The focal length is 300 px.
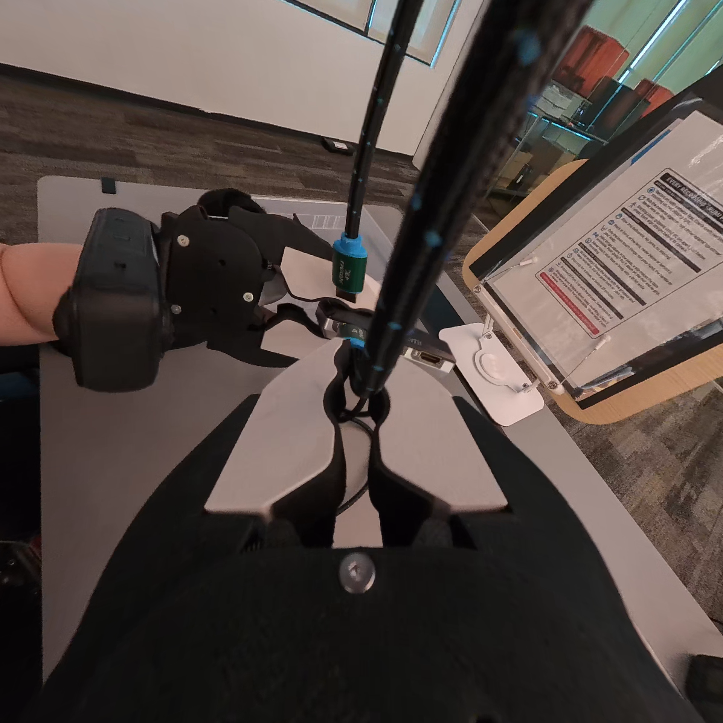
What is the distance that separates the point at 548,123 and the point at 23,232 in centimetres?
432.5

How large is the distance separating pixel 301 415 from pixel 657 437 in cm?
278.8

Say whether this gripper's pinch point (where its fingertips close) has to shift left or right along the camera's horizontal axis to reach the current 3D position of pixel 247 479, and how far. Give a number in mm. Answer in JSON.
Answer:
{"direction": "left", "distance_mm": 25}

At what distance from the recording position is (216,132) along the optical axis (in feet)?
7.200

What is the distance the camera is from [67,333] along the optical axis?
98 millimetres

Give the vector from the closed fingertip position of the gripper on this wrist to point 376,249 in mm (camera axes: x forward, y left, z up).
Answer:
(466, -32, 218)

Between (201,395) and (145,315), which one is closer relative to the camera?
(145,315)

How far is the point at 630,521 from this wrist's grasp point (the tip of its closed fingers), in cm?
67.1

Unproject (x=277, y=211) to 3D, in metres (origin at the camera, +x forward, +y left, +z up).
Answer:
(0.532, 0.148, 0.264)

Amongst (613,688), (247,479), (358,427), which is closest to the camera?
(613,688)

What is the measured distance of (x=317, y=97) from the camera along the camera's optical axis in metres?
2.487

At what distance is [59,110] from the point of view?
1.714m

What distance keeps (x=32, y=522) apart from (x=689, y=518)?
103.48 inches

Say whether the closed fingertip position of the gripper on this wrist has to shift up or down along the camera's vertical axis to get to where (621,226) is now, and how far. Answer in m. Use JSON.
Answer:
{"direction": "up", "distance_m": 0.171}

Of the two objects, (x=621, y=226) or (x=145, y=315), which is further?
(x=621, y=226)

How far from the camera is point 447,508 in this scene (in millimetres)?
64

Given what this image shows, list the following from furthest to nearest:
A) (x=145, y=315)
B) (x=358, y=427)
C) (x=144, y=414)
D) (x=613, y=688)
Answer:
(x=358, y=427) > (x=144, y=414) > (x=145, y=315) > (x=613, y=688)

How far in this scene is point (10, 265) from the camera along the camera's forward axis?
11.39 inches

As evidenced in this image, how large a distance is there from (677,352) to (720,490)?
256.4cm

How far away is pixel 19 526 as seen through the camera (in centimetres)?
34.7

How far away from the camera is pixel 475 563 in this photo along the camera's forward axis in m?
0.051

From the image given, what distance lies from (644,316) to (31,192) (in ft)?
7.101

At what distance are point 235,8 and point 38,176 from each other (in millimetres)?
1613

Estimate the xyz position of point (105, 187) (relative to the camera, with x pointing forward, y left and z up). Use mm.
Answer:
(530, 447, 304)

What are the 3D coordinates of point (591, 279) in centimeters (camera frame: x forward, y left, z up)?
(42.1, -32.0, 11.3)

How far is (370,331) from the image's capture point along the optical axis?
0.224 feet

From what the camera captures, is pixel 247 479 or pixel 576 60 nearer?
pixel 247 479
